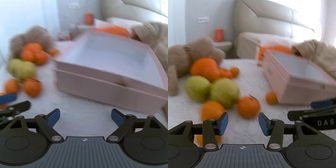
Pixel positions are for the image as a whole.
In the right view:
> Please identify which of the round fruits near (213, 85) and the bed near (249, 44) is nearest the camera. Answer in a sentence.
That would be the round fruits.
> which one is more distant the fluffy teddy bear near (187, 58) or the orange cup near (218, 35)
Answer in a sentence.
The more distant is the orange cup.
> The surface at (200, 44) is how far from the camera? No need to be exact. Tell me briefly.
Approximately 29cm.
> Which lies at the greater depth: the padded cream headboard near (271, 17) or the surface at (259, 60)? Answer in a sentence.
The padded cream headboard near (271, 17) is deeper.
